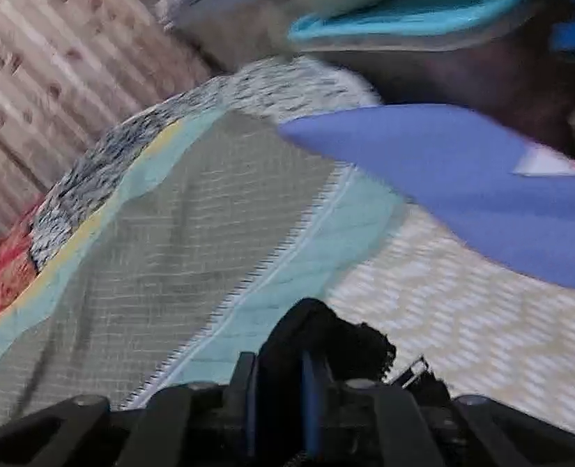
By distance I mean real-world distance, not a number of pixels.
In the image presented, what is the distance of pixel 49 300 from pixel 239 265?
0.29m

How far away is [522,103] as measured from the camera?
1.447ft

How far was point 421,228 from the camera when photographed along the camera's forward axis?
43.9cm

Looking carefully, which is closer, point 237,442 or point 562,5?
point 237,442

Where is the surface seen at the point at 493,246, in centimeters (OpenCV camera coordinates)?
(15.8, 0.9, 38.0)

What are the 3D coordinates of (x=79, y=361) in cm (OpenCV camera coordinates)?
(-25.0, 15.3, 57.7)

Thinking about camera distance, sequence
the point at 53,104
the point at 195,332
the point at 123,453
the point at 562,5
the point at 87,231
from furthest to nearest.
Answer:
the point at 53,104
the point at 87,231
the point at 195,332
the point at 562,5
the point at 123,453

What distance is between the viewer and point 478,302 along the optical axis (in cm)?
35.1

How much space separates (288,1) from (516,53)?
39.9 centimetres

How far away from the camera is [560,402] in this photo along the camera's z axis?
0.26m

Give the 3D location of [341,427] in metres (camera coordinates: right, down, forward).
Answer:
(0.010, 0.034, 0.086)

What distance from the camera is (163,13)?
122.2 centimetres

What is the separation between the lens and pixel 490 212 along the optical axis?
1.321 feet

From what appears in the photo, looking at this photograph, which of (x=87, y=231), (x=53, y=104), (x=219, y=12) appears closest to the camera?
(x=87, y=231)

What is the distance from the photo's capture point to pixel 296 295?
480 millimetres

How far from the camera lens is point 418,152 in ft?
1.60

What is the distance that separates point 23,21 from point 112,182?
737mm

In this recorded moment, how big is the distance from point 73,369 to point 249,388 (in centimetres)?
55.1

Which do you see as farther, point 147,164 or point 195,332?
point 147,164

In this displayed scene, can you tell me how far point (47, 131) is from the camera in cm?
122.2

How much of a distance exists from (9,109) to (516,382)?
50.36 inches

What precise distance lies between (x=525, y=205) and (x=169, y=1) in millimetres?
1081

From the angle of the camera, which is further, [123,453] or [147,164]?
[147,164]
